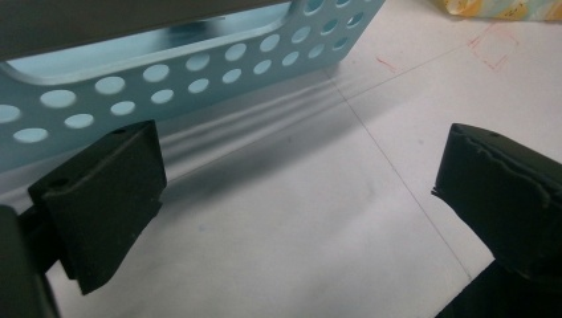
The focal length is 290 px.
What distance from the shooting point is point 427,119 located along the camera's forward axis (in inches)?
6.57

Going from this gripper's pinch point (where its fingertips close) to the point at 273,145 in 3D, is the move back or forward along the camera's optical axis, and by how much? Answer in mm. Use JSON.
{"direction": "forward", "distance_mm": 33}

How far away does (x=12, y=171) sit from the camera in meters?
0.111

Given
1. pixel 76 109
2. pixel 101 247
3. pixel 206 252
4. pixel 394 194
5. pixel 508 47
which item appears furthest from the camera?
pixel 508 47

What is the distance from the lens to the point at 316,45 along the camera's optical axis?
13.4 centimetres

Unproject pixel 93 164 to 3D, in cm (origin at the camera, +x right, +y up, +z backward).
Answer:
(-4.0, -0.1, -6.1)

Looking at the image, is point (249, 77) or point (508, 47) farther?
point (508, 47)

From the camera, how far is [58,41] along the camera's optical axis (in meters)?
0.059

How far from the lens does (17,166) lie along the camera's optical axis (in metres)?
0.110

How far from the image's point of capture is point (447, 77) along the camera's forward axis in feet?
0.603

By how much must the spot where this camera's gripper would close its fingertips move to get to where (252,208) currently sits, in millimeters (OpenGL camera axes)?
(-17, -26, -19)

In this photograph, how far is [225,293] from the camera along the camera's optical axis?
4.43 inches

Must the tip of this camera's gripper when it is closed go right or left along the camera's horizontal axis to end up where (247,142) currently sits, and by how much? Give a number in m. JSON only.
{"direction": "left", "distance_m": 0.021}

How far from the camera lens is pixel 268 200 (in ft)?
0.426

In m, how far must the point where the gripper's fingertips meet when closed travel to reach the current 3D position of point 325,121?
0.050

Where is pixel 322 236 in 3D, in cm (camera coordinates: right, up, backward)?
(1.9, -3.5, -12.9)

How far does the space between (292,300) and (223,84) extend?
96mm

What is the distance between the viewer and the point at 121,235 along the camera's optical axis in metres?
0.068

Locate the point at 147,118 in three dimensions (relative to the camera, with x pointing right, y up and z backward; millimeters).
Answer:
(-57, 17, -124)

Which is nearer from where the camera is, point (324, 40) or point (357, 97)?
point (324, 40)

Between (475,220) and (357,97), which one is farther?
(357,97)

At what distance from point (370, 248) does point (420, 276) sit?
0.026m

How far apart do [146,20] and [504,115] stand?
208mm

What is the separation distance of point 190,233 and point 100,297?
0.037 metres

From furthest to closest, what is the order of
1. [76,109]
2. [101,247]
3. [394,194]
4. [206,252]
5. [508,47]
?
[508,47]
[394,194]
[206,252]
[76,109]
[101,247]

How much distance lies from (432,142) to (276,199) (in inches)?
3.81

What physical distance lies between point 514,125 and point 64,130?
0.784 ft
